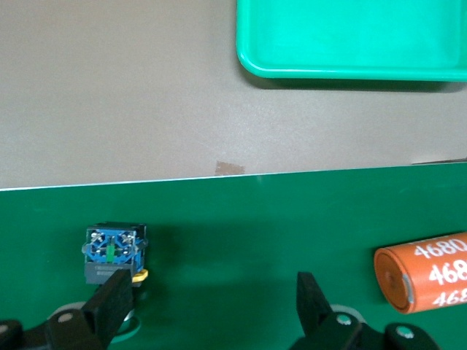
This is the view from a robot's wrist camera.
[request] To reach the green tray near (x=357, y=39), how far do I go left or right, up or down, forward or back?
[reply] Right by 13.9 cm, up by 18.5 cm, forward by 14.7 cm.
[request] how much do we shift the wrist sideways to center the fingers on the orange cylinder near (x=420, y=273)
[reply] Right by 13.5 cm.
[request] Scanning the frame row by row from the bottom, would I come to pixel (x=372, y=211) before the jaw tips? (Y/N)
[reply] N.
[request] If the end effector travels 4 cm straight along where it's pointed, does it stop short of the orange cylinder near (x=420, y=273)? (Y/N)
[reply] N.
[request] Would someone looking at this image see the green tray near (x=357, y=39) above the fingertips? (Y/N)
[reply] Y.
